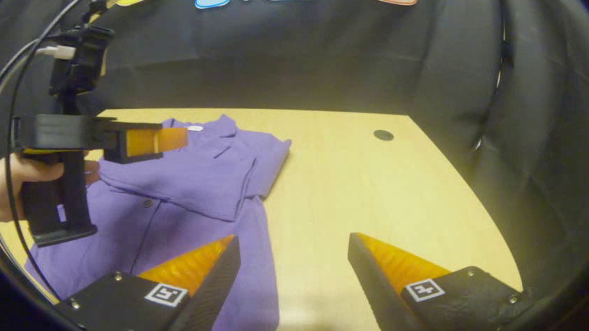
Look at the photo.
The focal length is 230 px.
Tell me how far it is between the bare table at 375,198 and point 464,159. About 21.7 in, straight-line.
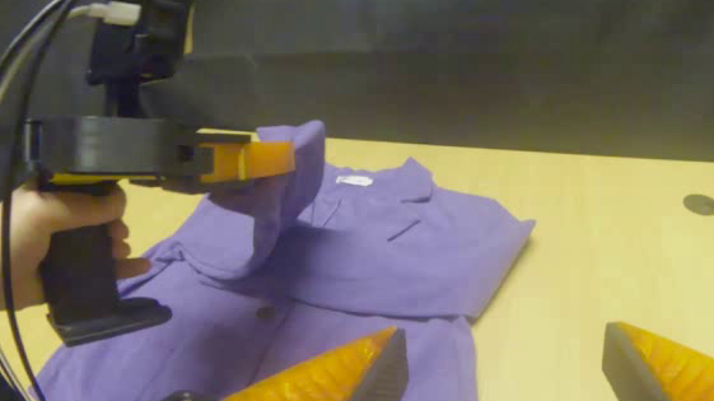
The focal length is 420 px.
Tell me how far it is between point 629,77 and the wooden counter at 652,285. About 13.9 in, straight-line.
